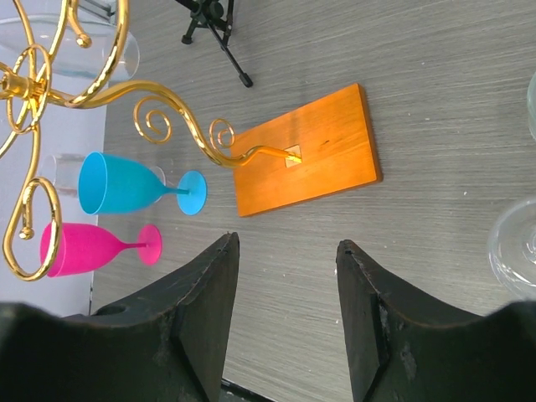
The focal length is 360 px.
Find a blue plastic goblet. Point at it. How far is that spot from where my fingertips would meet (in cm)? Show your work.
Where the fingertips would meet: at (286, 243), depth ≈ 14.9 cm
Blue plastic goblet: at (120, 186), depth ≈ 46.8 cm
Ahead = object depth - fingertip depth = 46.8 - 14.9 = 31.9 cm
Right of the fingertips ≈ -22.2 cm
Down from the fingertips ≈ -3.7 cm
Total distance = sqrt(ahead^2 + right^2 + down^2) = sqrt(31.9^2 + (-22.2)^2 + (-3.7)^2) = 39.0 cm
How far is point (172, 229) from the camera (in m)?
0.63
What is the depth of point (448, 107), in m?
0.38
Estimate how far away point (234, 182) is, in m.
0.53
